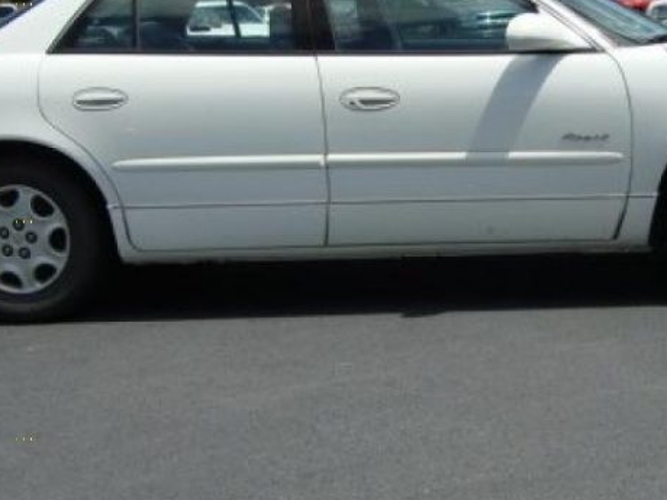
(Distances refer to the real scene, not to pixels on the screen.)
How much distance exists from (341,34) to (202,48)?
586mm

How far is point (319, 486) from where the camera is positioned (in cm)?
450

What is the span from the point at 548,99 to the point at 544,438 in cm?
189

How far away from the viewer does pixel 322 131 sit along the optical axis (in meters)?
6.32

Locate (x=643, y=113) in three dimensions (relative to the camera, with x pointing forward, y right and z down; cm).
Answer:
(618, 125, -55)

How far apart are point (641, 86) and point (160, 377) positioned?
2.24 m

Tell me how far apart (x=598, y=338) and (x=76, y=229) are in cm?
222

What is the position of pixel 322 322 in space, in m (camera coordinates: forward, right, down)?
(6.50, -0.04, 0.30)

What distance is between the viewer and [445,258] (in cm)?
771

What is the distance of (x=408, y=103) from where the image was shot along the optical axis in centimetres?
628

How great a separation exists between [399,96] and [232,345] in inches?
47.7

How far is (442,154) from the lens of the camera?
6.28 meters

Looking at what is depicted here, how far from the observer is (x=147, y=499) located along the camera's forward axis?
4483 mm

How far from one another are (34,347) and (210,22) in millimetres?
1528

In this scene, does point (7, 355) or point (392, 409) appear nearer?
point (392, 409)

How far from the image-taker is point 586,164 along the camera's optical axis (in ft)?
20.5

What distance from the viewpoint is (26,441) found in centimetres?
509

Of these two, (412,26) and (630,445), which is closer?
(630,445)

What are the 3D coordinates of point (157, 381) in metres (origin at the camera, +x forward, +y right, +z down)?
(5.72, -0.64, 0.48)

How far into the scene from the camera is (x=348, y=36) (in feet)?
21.1

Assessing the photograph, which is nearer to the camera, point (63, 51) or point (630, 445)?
point (630, 445)
